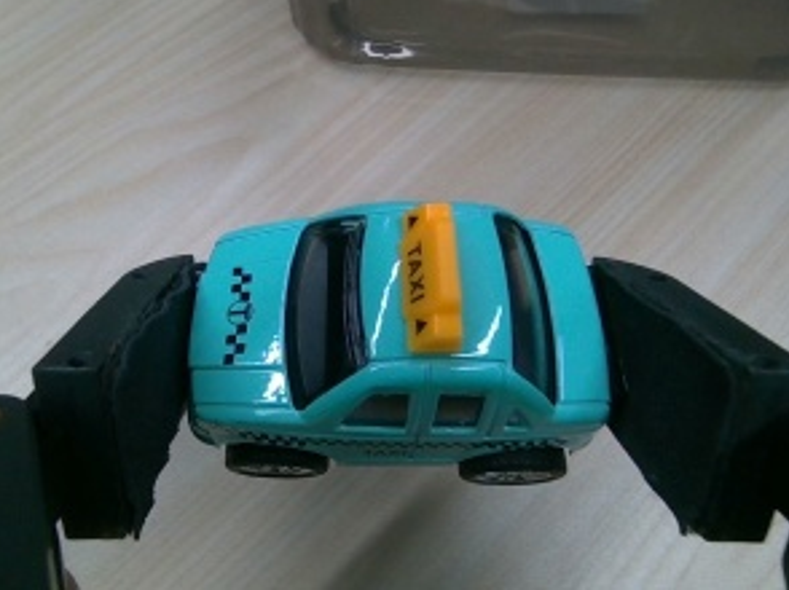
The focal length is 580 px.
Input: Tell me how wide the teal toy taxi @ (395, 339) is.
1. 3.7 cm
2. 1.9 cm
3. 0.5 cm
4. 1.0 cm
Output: 1
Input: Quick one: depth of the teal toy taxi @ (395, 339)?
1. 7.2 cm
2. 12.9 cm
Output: 1
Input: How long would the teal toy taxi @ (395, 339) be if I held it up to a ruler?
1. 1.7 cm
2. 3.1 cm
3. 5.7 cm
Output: 3
